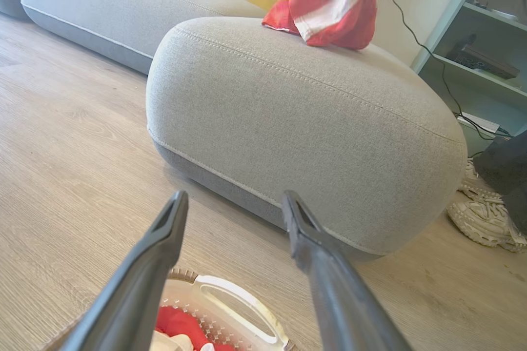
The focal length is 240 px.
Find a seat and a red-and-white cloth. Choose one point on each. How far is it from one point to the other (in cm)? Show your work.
Seat: at (298, 122), depth ≈ 35.8 cm
Red-and-white cloth: at (327, 20), depth ≈ 38.5 cm
Gap across the image ≈ 18.2 cm
Depth gap = 38.5 − 35.8 = 2.7 cm
Straight-line distance = √(gap across the image² + depth gap²) = √(18.2² + 2.7²) = 18.4 cm
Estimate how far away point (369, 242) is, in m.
0.398
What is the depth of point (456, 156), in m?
0.322
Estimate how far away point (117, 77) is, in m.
0.924
